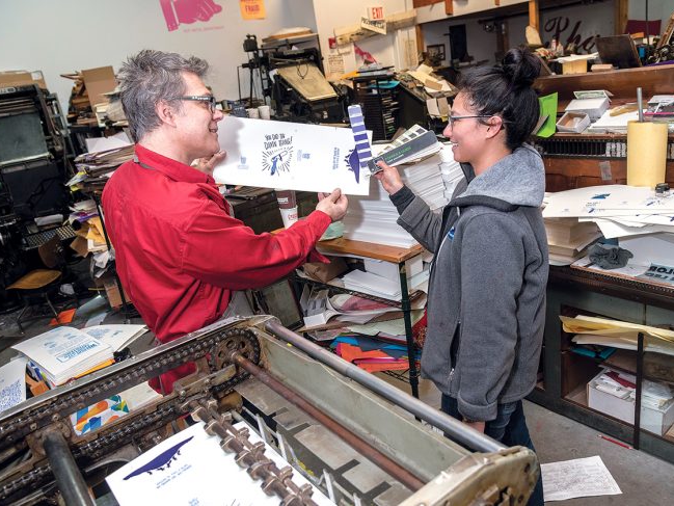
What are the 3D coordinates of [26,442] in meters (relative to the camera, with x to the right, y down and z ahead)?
(-0.56, 0.34, 0.92)

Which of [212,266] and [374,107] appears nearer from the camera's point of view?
[212,266]

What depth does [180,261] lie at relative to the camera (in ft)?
4.58

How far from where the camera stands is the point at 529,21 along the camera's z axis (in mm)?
5284

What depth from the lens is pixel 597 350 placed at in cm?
205

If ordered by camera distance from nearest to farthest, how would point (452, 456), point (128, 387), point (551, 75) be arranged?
point (452, 456) → point (128, 387) → point (551, 75)

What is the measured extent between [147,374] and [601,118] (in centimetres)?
194

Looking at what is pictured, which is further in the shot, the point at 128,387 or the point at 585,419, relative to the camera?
the point at 585,419

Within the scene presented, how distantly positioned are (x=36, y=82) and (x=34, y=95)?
1.14 ft

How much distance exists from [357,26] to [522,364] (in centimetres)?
500

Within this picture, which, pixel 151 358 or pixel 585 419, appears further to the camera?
pixel 585 419

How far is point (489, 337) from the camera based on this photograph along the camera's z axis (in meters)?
1.23

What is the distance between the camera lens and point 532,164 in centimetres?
128

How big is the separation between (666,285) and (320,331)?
1459mm

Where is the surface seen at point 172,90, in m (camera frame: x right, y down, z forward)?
(-0.47, -0.46, 1.47)

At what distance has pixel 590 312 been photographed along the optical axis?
6.51ft

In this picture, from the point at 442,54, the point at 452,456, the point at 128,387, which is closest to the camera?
the point at 452,456

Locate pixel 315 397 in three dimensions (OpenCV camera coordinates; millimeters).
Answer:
(-41, 268, 957)

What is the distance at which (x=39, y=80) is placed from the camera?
4595 mm

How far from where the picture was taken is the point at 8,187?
4.02m

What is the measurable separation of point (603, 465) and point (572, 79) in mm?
1585

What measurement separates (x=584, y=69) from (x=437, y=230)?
136 cm

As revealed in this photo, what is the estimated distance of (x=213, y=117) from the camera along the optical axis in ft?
5.12
